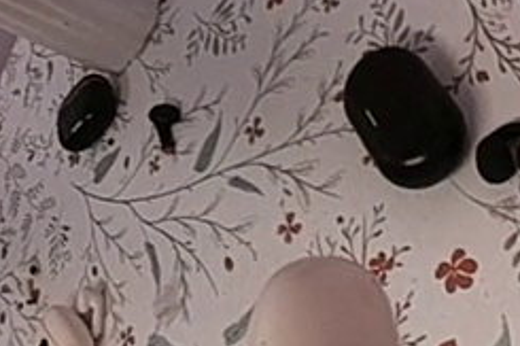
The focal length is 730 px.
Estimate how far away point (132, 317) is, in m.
0.38
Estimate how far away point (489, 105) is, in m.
0.28
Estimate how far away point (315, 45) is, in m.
0.36
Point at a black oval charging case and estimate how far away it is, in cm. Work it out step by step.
Location: (410, 124)
Edges: (364, 141), (446, 92)
Span in pixels = sqrt((446 - 364)^2 + (141 - 92)^2) = 96 px
Actual span: about 3.7 cm
Distance from the camera = focal length * actual span / span in pixels = 730 * 3.7 / 96 = 28.1 cm
